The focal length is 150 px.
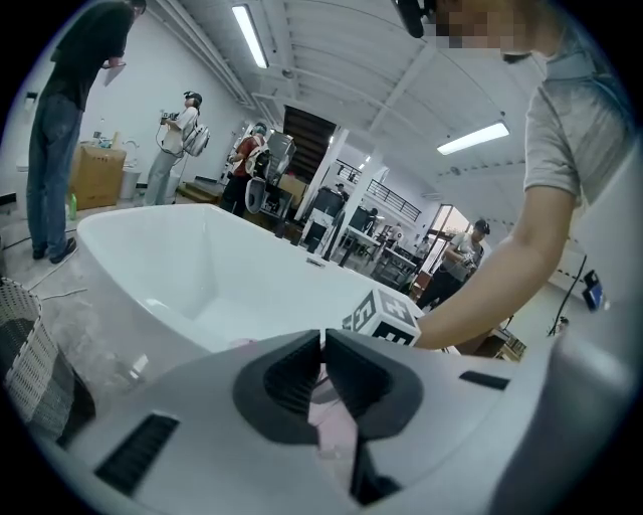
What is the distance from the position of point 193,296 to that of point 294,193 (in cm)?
283.7

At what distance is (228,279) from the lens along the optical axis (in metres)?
0.796

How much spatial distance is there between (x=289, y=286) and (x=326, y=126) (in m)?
3.968

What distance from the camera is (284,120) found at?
3.057 meters

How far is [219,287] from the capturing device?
0.791m

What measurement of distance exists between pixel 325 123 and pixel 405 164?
2148mm

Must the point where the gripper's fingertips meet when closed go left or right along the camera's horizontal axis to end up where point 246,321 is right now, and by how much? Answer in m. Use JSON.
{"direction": "left", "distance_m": 0.437}

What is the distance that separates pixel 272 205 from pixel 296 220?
66.1 centimetres

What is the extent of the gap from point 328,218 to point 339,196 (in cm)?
87.4

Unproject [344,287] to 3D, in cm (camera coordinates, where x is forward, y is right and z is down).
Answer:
(89.4, 12.6, 18.6)

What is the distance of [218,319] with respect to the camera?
2.195 ft

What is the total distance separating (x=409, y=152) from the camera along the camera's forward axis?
276.6 cm

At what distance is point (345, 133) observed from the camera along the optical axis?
3001mm

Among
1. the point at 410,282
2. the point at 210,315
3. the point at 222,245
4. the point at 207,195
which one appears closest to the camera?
the point at 210,315

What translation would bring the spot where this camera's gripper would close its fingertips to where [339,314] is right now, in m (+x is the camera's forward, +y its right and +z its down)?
(0.804, 0.092, 0.312)

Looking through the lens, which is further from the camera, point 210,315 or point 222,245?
point 222,245

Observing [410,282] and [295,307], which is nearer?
[295,307]

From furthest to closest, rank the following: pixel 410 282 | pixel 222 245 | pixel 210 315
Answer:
1. pixel 410 282
2. pixel 222 245
3. pixel 210 315

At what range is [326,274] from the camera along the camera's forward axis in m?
0.866

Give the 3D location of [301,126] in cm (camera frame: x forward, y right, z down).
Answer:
(316.3, -54.6, -333.7)

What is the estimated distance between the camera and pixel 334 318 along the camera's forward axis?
91.2 centimetres

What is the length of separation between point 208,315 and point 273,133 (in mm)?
3813

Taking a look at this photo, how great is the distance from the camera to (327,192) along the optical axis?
325.2 centimetres

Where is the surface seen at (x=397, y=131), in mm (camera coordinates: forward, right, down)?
(2320, 1471, -2484)

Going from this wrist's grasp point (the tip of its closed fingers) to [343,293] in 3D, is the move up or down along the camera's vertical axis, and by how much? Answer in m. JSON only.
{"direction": "down", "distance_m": 0.171}

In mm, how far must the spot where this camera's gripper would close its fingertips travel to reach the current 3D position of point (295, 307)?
820

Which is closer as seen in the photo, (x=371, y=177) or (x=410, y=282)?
(x=371, y=177)
